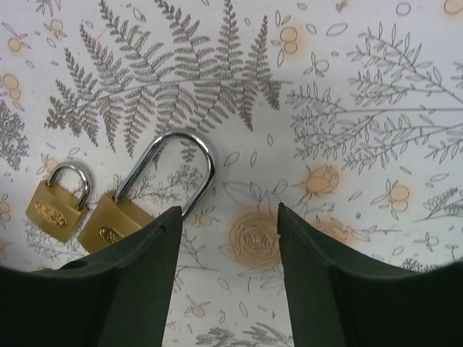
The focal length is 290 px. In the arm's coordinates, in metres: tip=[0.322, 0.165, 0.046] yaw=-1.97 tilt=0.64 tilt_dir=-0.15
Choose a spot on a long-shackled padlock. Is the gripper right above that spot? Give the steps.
Long-shackled padlock: at (118, 217)
Spot straight below the gripper: (239, 194)
Error right in the picture ≈ -0.076 m
Error up in the picture ≈ -0.016 m
Picture right, in the arm's axes = (cos(yaw), sin(yaw)) = (cos(-1.97), sin(-1.97)) = (-0.389, -0.921)
Picture up, in the arm's axes = (-sin(yaw), cos(yaw)) = (0.921, -0.389)
Move = error right × picture right + error up × picture up = -0.076 × (-0.389, -0.921) + (-0.016) × (0.921, -0.389) = (0.015, 0.076) m
New position = tip + move = (0.322, 0.165) + (0.015, 0.076) = (0.337, 0.241) m
Distance to move = √(0.015² + 0.076²) = 0.077 m
Lined up (within 0.02 m)? 0.077 ≥ 0.02, so no
